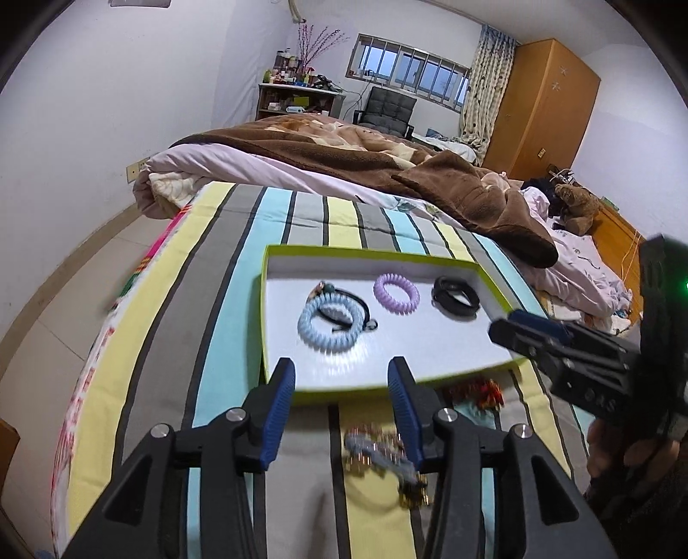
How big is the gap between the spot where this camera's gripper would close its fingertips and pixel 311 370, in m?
0.074

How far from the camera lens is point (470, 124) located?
1.889m

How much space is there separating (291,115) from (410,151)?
2.179 feet

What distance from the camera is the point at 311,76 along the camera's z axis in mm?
1879

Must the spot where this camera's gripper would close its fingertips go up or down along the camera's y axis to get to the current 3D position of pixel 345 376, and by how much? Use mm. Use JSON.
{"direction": "down", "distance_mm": 28}

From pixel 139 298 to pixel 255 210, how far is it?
0.202 meters

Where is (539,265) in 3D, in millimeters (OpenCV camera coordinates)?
(557, -86, 581)

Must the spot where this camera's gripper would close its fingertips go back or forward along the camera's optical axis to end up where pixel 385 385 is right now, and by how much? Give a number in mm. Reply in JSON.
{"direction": "forward", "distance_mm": 36}

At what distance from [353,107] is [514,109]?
1526 millimetres

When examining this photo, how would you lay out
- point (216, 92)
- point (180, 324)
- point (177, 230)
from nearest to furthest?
1. point (180, 324)
2. point (177, 230)
3. point (216, 92)

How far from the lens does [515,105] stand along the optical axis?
1.424 metres

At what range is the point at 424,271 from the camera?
31.3 centimetres

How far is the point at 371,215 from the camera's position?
401 mm

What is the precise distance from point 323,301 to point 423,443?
0.576 feet

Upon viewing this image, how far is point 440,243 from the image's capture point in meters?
0.405

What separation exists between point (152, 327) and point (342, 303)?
0.171 m

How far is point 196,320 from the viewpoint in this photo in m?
0.201

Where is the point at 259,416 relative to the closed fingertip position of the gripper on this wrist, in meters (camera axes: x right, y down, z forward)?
(-0.026, 0.004, -0.054)

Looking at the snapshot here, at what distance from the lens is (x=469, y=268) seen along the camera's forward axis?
0.327m

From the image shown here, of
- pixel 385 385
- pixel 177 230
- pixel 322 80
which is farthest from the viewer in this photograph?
pixel 322 80

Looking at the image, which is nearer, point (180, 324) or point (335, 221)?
point (180, 324)

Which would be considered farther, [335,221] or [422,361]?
[335,221]

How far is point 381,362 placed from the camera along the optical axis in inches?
8.55

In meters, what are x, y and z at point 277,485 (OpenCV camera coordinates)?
(-0.039, 0.118, 0.131)

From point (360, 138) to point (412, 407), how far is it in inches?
48.64

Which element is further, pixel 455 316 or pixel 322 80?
pixel 322 80

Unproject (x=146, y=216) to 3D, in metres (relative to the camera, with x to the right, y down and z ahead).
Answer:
(-0.529, -0.220, 0.560)
